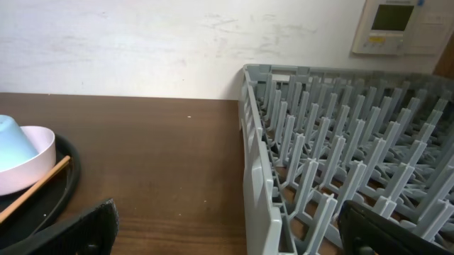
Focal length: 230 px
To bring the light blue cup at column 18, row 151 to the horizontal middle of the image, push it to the right.
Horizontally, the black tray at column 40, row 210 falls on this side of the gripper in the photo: left
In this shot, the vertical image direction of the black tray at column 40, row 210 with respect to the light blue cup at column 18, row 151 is down.
